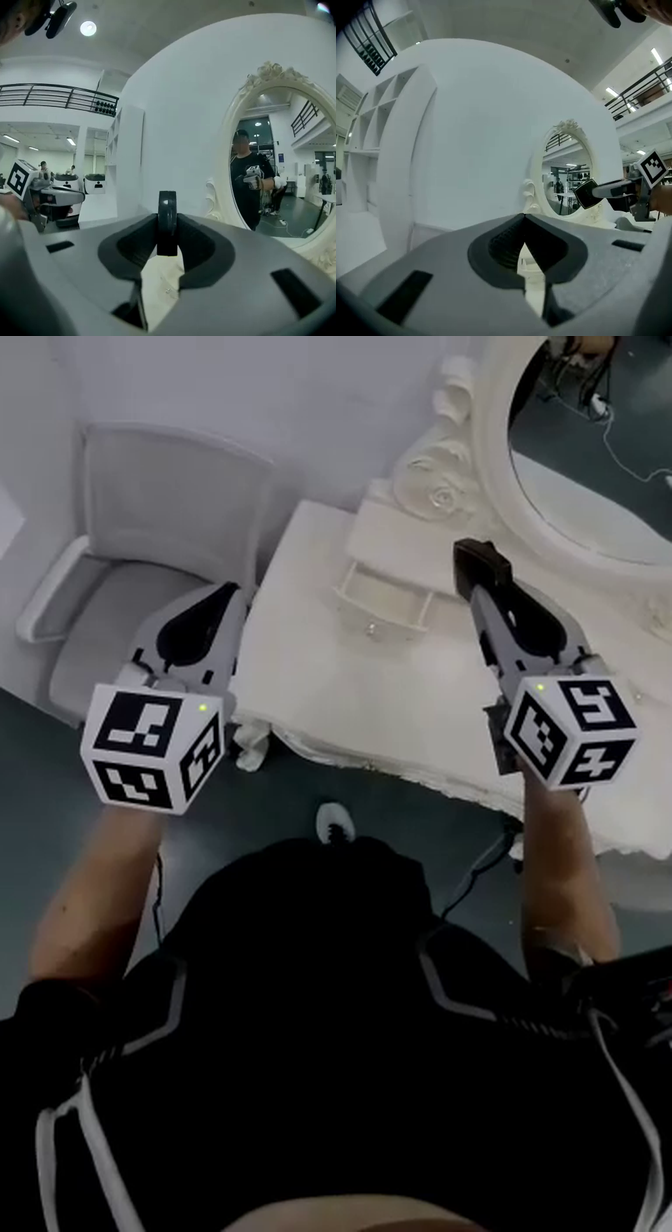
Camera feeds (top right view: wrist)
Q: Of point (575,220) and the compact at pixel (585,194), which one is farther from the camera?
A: From the camera's viewpoint, the farther of the compact at pixel (585,194) and point (575,220) is point (575,220).
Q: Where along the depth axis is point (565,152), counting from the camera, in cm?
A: Point (565,152) appears at a camera distance of 58.5cm.
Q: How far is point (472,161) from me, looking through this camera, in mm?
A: From the viewpoint of this photo, point (472,161) is 582mm away.
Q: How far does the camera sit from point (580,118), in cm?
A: From the viewpoint of this photo, point (580,118) is 64.4cm away.
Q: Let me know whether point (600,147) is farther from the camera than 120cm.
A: No
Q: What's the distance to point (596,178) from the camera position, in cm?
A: The camera is separated from point (596,178) by 54.2cm.
